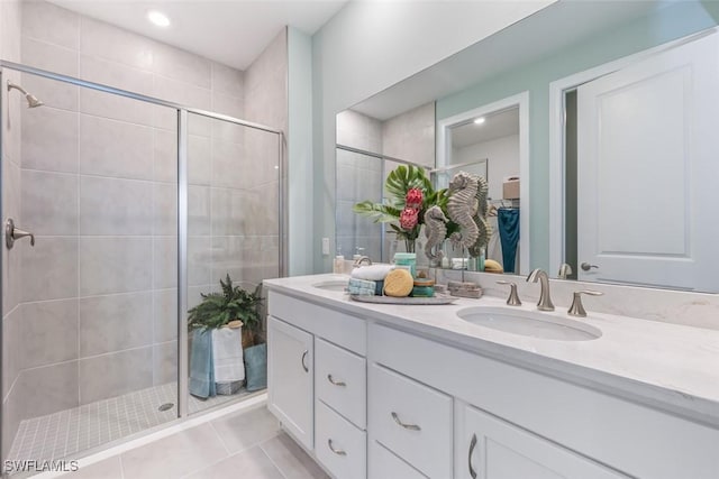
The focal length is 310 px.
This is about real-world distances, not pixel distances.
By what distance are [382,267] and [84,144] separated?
1968 millimetres

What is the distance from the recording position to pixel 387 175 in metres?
1.69

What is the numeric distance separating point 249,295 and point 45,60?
179 centimetres

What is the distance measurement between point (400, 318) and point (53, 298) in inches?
80.8

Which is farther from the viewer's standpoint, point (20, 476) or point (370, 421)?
point (20, 476)

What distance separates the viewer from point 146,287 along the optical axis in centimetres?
209

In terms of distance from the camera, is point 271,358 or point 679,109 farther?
point 271,358

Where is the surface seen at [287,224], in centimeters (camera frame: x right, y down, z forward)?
(-49, -10, 212)

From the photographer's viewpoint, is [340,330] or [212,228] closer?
[340,330]

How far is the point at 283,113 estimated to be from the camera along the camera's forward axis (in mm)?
2156

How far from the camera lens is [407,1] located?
1.54 metres

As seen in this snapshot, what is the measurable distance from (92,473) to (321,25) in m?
2.71

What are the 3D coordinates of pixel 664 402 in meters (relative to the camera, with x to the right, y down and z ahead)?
(0.48, 0.26, 0.49)

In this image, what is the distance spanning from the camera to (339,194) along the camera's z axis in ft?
6.49

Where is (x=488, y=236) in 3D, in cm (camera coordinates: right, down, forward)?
(52, -1, 127)

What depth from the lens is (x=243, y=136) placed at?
2.13 meters

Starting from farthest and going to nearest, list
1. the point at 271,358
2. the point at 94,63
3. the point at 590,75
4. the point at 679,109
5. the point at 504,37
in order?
the point at 94,63
the point at 271,358
the point at 504,37
the point at 590,75
the point at 679,109

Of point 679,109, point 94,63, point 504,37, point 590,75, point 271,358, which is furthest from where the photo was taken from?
point 94,63

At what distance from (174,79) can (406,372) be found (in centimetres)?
252

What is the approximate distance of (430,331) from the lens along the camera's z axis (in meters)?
0.83

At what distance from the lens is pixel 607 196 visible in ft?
3.23

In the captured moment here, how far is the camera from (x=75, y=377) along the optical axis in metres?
1.85

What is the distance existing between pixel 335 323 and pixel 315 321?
14cm
